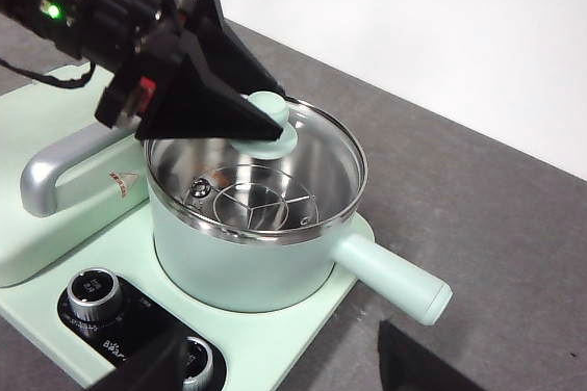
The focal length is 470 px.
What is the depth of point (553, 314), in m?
0.460
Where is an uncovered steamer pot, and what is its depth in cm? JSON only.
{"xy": [254, 232], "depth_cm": 28.5}
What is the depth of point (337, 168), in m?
0.356
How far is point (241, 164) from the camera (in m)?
0.383
